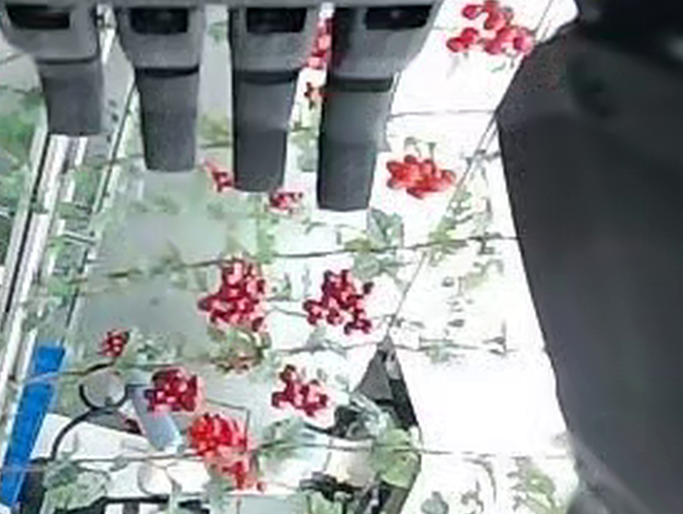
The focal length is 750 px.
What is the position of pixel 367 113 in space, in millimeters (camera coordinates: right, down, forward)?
(5, -30, 163)

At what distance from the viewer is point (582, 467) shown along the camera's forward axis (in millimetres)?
98

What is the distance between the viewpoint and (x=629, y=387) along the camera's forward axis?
8.4cm

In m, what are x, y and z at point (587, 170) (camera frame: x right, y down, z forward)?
(0.022, -0.008, 0.075)

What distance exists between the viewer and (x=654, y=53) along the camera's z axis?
0.065 metres

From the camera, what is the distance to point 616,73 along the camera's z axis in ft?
0.223

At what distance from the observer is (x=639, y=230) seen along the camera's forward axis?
0.073 metres

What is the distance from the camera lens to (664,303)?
0.075 metres

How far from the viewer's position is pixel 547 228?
0.273 ft

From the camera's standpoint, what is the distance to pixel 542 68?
0.248 ft

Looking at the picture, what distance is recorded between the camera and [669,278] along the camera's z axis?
73mm
